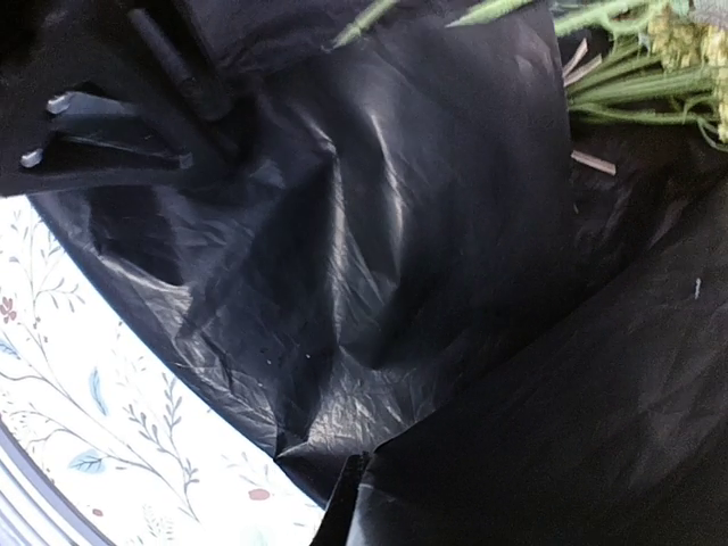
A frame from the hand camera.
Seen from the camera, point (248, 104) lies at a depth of 14.4 centimetres.
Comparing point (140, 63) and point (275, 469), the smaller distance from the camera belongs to point (140, 63).
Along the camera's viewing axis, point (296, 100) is 14.2 centimetres out.
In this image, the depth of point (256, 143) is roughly 14.2 centimetres.
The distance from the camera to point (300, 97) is 14.2 centimetres.
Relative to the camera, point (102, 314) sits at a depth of 14.9 centimetres.
